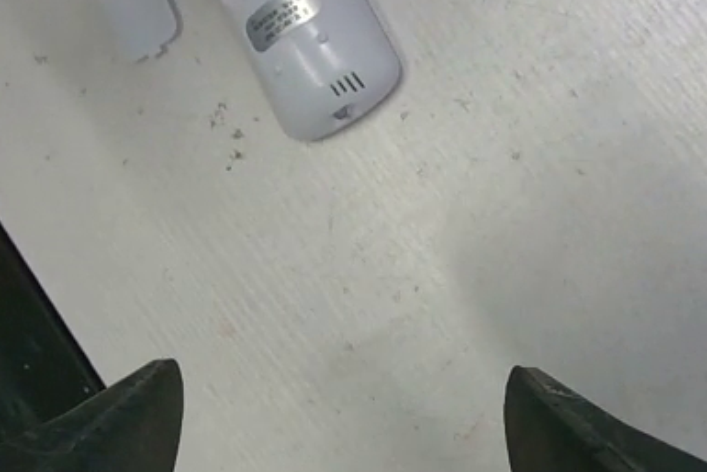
the silver label at pixel 294,8 approach depth from the jaw tips (centimetres)	13.6
hand lateral shift for the silver label at pixel 294,8 (centimetres)	1.6 left
